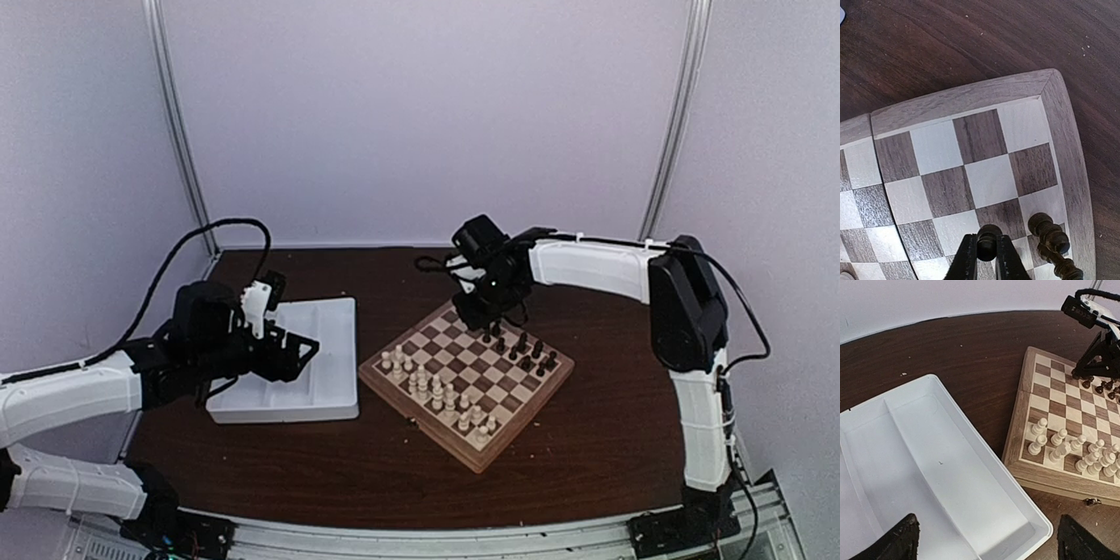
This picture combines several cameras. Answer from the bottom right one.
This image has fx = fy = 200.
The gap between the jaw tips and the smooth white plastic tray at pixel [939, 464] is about 173 mm.
